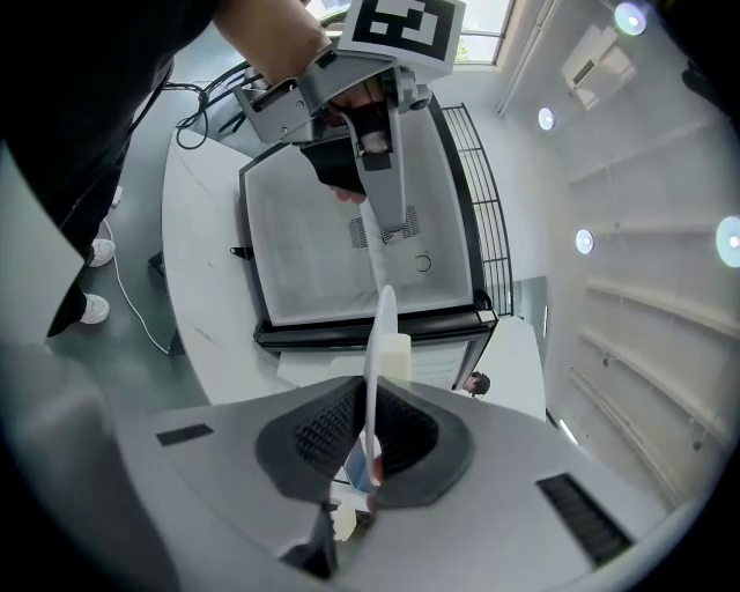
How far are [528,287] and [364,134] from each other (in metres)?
5.490

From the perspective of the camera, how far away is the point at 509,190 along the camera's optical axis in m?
3.178

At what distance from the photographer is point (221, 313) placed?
11.55 inches

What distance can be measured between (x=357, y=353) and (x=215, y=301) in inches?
12.01

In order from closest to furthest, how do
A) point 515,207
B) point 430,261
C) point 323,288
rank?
point 430,261 < point 323,288 < point 515,207

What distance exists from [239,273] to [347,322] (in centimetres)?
27.6

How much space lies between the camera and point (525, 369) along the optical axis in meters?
1.958

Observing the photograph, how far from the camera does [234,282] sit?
0.332 metres

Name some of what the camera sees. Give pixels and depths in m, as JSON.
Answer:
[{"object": "fridge", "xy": [306, 249], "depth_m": 0.520}]

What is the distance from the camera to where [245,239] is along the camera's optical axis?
1.172 ft

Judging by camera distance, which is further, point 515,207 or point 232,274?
point 515,207

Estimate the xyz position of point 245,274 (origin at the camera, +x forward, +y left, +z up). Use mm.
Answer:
(361, 294, 38)

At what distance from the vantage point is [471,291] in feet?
0.837

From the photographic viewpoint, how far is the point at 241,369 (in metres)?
0.306

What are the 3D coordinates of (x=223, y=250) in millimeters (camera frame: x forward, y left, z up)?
(313, 322, 89)

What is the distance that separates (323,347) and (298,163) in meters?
0.418

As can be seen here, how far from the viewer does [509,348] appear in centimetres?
252.5

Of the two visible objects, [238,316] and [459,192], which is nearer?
[459,192]
